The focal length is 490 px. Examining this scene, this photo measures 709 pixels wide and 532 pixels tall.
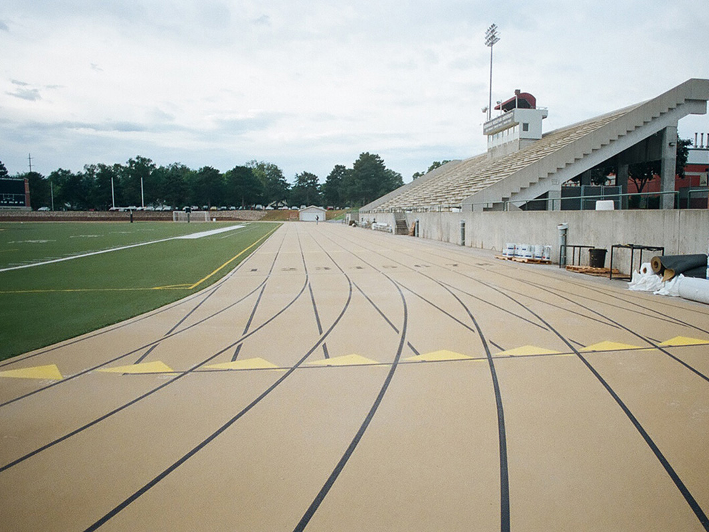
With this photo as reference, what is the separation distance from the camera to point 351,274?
14242 millimetres

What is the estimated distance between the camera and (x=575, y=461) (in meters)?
3.64

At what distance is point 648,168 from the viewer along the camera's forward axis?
41640 mm

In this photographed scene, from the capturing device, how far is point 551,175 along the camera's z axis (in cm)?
2877

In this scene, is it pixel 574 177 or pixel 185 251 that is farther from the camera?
pixel 574 177

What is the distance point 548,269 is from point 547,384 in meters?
10.9

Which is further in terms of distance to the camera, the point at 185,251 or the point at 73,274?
the point at 185,251

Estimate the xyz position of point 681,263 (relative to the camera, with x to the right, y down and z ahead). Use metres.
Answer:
(6.99, -0.06, 10.51)

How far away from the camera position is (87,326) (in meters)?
7.73

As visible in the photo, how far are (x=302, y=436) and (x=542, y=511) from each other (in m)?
1.89

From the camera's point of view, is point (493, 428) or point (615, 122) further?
point (615, 122)

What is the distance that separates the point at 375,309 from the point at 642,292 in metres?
6.10

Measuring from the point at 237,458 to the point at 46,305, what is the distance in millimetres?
7732

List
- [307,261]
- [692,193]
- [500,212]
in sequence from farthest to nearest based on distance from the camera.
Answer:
[500,212], [307,261], [692,193]

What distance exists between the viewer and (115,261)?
18111 mm

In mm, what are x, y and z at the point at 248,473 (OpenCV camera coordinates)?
(-756, 1480, 3519)

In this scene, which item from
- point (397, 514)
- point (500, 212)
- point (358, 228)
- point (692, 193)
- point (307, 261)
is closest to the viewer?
point (397, 514)

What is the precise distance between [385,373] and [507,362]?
1.52 m

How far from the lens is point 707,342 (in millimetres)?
6655

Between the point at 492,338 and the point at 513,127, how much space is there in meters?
37.9

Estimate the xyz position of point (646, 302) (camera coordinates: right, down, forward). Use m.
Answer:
(5.67, 0.72, 9.54)

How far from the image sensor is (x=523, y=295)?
10.4 meters

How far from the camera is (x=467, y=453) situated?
12.3 feet
